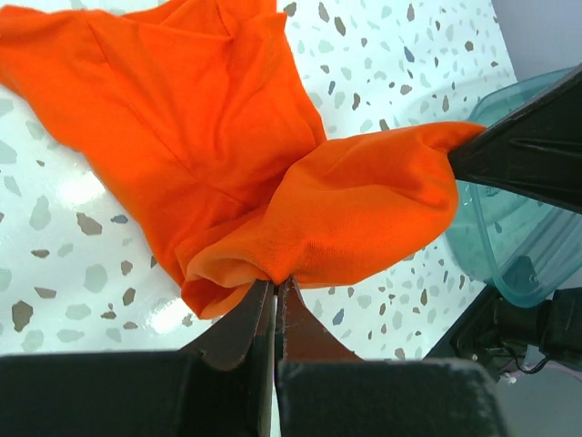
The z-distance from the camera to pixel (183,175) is 283 millimetres.
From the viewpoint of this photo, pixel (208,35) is 295 millimetres away.
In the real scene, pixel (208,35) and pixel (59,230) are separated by 194 millimetres, point to point.
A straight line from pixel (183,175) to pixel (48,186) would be 93 millimetres long.
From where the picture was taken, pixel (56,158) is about 253 millimetres away.
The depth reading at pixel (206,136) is 293 millimetres.
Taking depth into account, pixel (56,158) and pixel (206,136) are 110 millimetres apart.
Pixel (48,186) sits 250 millimetres from the camera.
